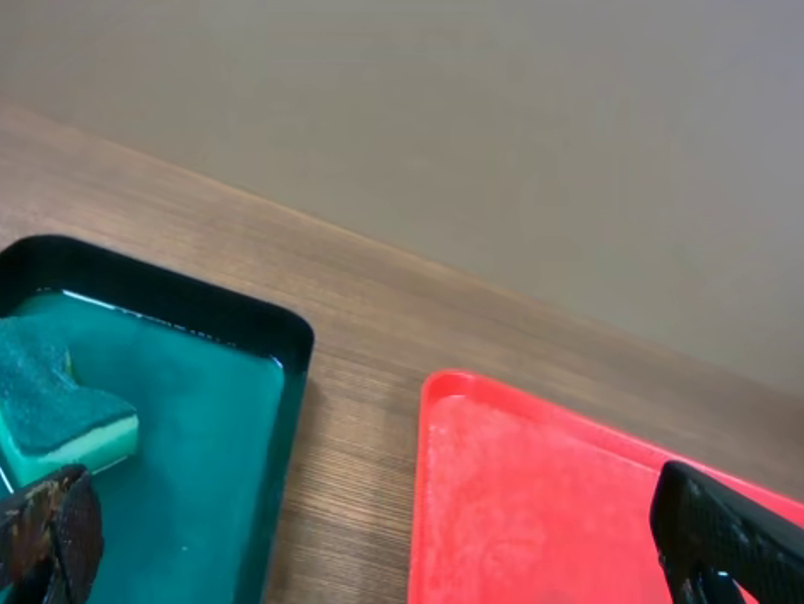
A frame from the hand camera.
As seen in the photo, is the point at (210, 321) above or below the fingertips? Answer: above
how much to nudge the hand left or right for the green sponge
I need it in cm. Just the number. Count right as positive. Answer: -14
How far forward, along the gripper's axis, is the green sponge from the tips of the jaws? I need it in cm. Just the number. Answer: 12
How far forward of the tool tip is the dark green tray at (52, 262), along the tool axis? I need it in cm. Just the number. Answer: 25
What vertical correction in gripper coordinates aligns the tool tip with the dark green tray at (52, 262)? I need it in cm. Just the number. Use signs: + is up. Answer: -6
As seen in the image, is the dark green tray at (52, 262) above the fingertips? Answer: yes
